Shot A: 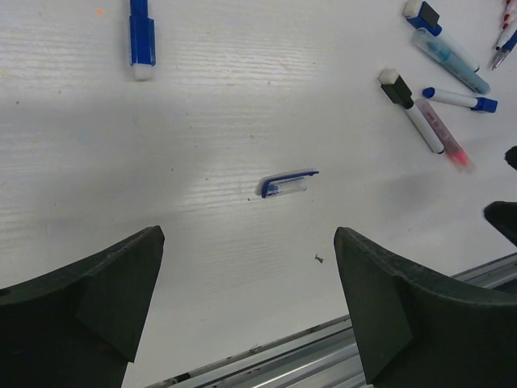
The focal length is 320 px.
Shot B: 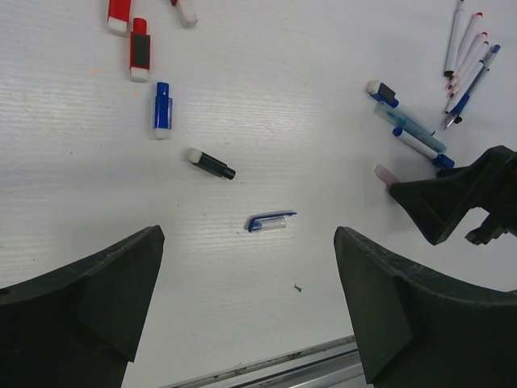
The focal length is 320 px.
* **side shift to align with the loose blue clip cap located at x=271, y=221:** 1.6 centimetres right
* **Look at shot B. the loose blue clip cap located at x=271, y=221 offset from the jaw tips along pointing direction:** 8.5 centimetres
